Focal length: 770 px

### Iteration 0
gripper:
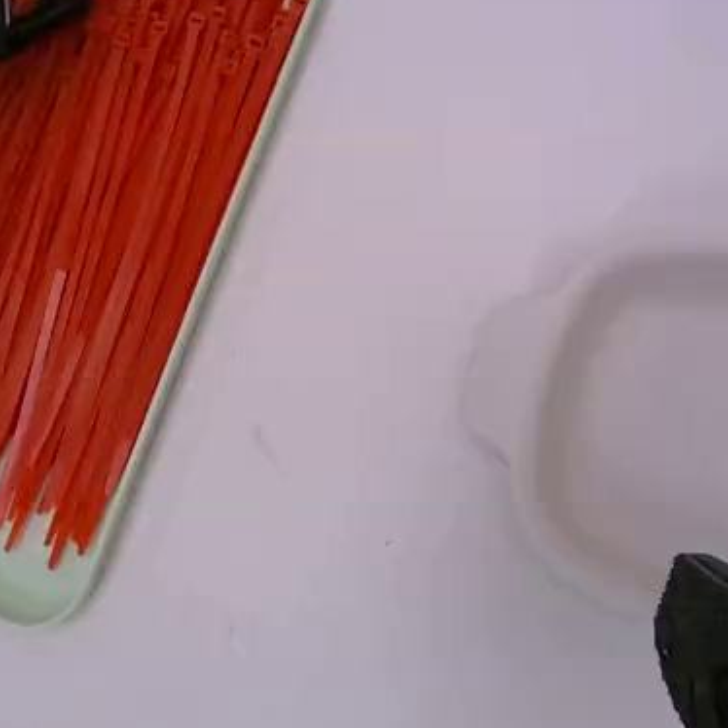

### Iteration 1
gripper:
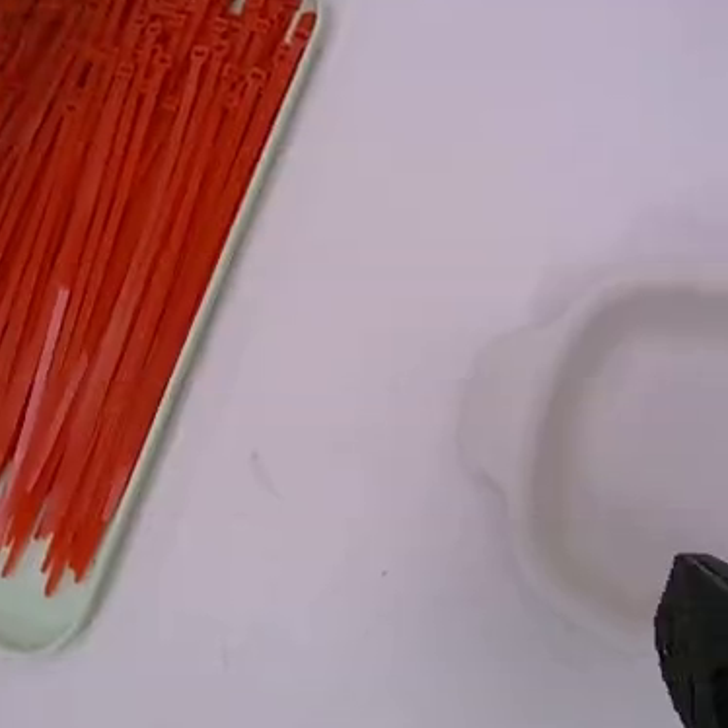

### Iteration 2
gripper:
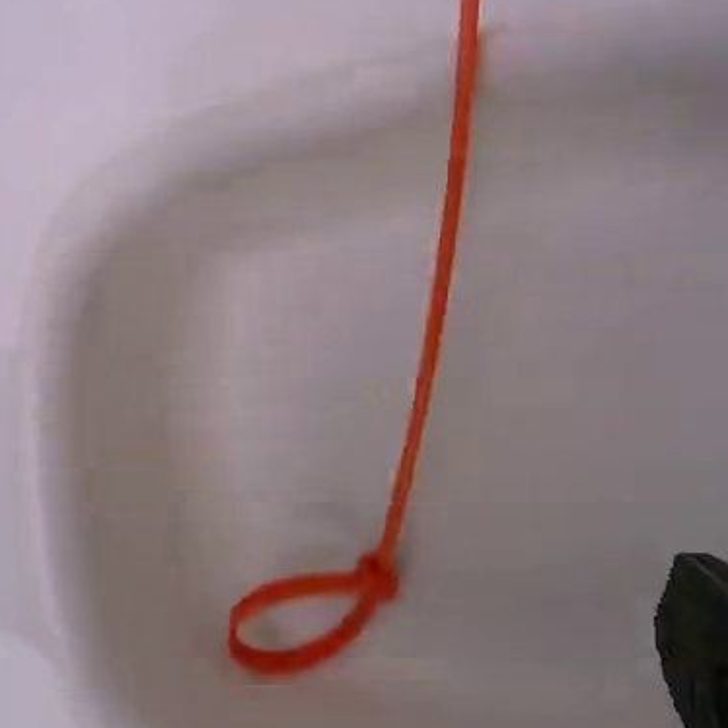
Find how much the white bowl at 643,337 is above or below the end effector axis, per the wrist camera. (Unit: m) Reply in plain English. Viewed through the wrist-mounted camera, the white bowl at 643,337 is displaced vertically from the gripper's boresight by 0.002 m up.
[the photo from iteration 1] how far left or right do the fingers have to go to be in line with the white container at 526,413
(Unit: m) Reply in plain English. Taken left-right from the claw, the white container at 526,413 is located 0.087 m to the right.
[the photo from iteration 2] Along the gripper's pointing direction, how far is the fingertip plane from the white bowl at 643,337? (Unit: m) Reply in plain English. Ignoring sideways offset, the white bowl at 643,337 is ahead of the fingertips along the gripper's pointing direction by 0.070 m.
